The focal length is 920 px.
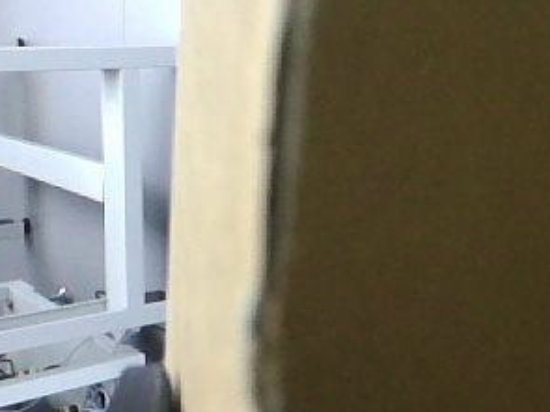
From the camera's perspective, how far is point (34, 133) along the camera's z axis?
2.563 m

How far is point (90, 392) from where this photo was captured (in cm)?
211.6

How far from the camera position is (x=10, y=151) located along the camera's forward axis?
250.1cm

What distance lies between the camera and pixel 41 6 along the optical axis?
2.488 meters

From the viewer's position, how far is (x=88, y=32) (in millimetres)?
2275

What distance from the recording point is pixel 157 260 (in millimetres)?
2151

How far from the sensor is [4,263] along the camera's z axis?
287.6 cm

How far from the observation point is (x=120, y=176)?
1968 millimetres
